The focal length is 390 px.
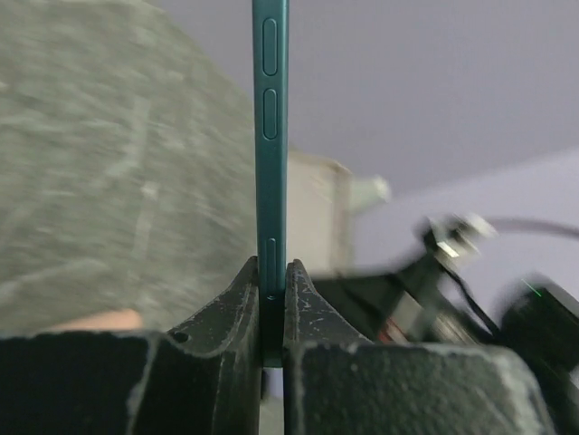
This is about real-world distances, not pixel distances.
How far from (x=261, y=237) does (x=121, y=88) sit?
17.29 inches

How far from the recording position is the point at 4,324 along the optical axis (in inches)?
12.12

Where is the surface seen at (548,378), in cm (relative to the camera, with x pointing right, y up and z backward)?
(20.6, -12.8, -30.3)

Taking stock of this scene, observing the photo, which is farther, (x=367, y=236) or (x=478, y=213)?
(x=367, y=236)

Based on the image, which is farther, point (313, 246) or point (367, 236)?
point (367, 236)

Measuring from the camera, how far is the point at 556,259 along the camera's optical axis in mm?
769

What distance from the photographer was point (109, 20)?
1.571 feet

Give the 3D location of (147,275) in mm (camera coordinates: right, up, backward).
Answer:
(-157, -64, -435)

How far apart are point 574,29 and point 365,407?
762 mm

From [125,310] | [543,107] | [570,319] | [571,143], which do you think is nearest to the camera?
[570,319]

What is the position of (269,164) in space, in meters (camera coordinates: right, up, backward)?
(-0.005, 0.014, -0.101)

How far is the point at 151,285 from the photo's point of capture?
43.6 cm

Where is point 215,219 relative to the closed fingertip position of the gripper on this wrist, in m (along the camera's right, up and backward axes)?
(-0.101, 0.015, -0.409)

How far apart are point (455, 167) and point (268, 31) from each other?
0.900m

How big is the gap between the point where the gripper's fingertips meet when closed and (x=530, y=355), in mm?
271

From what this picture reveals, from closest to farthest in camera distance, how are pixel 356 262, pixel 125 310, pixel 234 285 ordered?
pixel 234 285 < pixel 125 310 < pixel 356 262

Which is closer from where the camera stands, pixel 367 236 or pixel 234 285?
pixel 234 285

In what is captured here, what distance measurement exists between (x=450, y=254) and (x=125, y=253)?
33.1 cm

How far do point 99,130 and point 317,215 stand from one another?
0.257 m

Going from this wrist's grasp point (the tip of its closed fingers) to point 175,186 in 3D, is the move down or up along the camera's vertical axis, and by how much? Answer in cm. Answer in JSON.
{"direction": "up", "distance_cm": 5.9}

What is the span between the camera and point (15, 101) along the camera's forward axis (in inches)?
14.12

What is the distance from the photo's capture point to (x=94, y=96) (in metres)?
0.433

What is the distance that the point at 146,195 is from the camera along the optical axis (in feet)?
1.512

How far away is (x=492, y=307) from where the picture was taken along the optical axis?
79.5 centimetres

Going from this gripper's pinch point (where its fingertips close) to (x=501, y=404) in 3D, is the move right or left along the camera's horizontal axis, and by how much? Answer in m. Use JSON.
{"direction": "right", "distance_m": 0.022}

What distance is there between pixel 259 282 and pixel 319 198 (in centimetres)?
29.5

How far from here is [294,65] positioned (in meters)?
0.660
